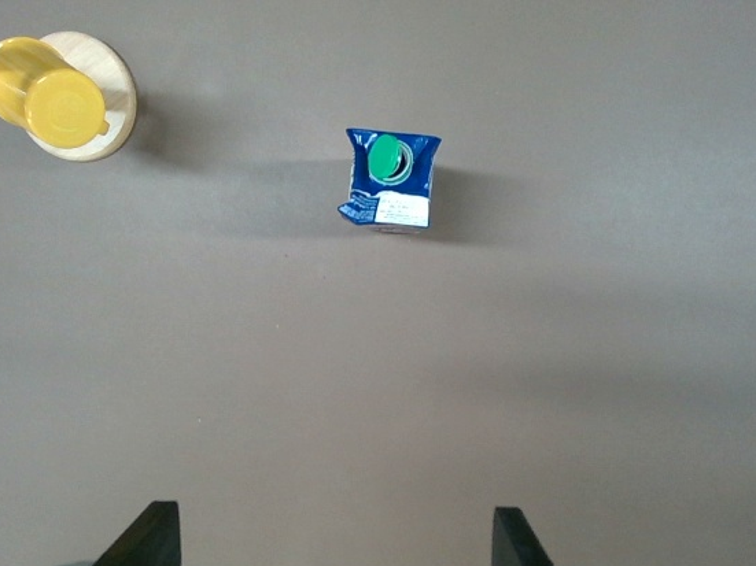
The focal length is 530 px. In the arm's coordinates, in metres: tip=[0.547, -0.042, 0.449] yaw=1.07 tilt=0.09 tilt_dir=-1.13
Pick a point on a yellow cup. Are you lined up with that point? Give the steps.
Yellow cup: at (34, 89)
Where the gripper would land: (382, 325)
Offset right in the picture ≈ -0.269 m
Offset up in the picture ≈ 0.217 m
Picture right, in the arm's axes = (cos(yaw), sin(yaw)) = (cos(1.07), sin(1.07)) = (0.480, 0.877)
Picture up, in the arm's axes = (-sin(yaw), cos(yaw)) = (-0.877, 0.480)
Move = offset right * picture right + offset up * picture up = -0.269 * (0.480, 0.877) + 0.217 * (-0.877, 0.480) = (-0.319, -0.132) m
Goal = tip + move = (0.547, -0.042) + (-0.319, -0.132) = (0.228, -0.174) m
Length of the move = sqrt((-0.319)^2 + (-0.132)^2) = 0.345 m
Lined up (within 0.02 m)? 0.345 >= 0.02, so no
